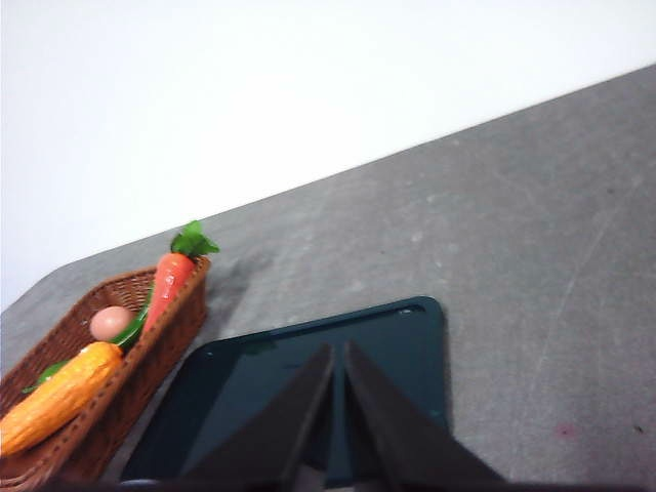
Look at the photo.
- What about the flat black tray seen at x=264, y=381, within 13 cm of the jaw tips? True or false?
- False
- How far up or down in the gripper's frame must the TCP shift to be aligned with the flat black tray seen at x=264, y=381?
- Down: 18.7 cm
